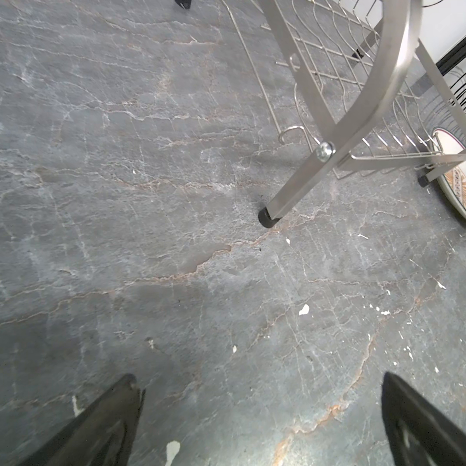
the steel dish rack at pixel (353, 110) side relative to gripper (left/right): right
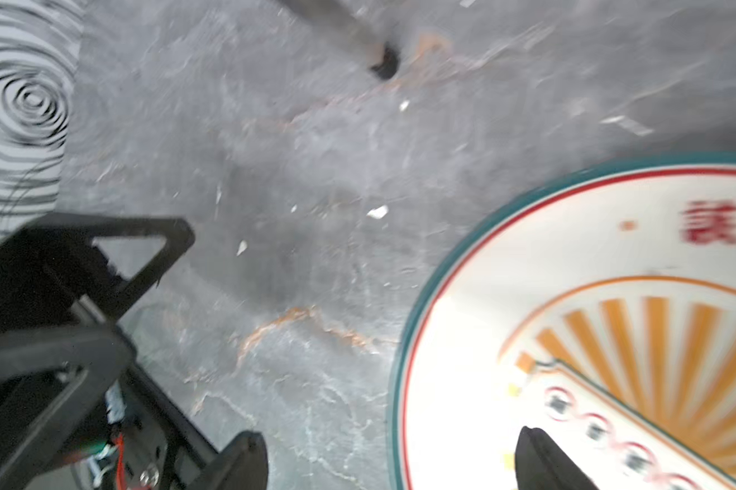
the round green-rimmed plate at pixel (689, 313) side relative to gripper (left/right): right
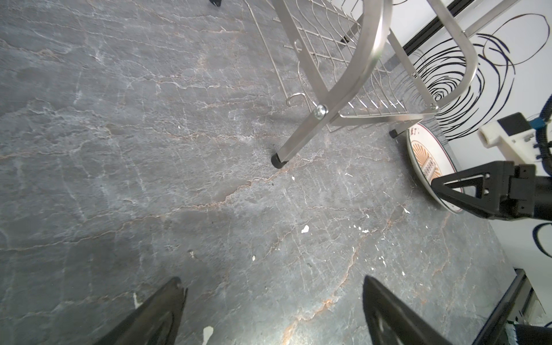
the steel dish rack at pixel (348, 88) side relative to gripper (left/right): right
